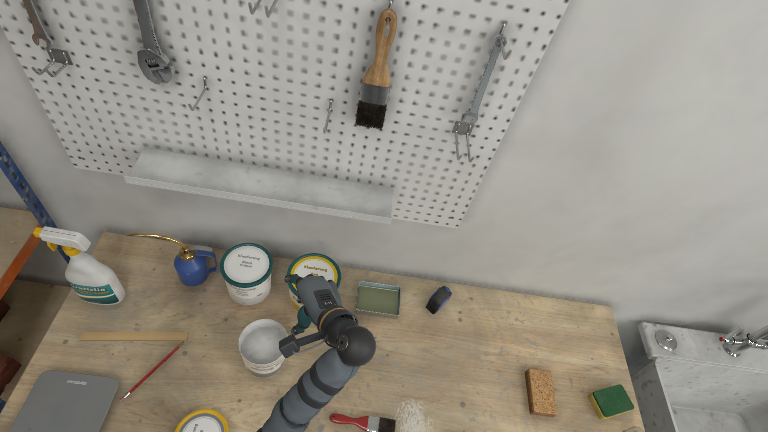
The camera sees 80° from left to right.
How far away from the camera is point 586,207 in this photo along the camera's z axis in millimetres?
1059

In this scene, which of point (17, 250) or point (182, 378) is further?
point (17, 250)

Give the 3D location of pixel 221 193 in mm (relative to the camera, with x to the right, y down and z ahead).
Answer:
(-328, -45, 921)

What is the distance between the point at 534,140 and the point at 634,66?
0.699 ft

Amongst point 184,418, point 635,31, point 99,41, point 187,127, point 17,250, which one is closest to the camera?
point 635,31

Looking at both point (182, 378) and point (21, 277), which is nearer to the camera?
point (182, 378)

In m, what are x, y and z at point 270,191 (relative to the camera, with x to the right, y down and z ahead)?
(-0.237, -0.051, 0.954)

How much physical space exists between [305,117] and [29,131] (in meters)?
0.631

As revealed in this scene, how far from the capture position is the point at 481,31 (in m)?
0.720

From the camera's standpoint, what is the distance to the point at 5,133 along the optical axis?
1.003m

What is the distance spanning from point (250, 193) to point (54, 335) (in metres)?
0.615

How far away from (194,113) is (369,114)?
350mm

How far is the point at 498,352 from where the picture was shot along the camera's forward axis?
4.065ft

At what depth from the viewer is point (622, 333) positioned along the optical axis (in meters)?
1.538

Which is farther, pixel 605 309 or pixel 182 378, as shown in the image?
pixel 605 309

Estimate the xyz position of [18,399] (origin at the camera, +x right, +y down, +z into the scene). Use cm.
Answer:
(-78.9, 39.6, 98.6)

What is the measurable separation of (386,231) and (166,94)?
593 millimetres

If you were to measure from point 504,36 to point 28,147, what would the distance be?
105.0 cm

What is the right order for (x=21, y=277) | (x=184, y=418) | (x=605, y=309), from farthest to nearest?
(x=21, y=277), (x=605, y=309), (x=184, y=418)

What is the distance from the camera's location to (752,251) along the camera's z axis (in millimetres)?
1144

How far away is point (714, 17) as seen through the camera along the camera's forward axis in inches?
27.61

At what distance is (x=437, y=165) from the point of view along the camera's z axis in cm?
95.4

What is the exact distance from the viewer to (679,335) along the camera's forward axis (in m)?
1.419
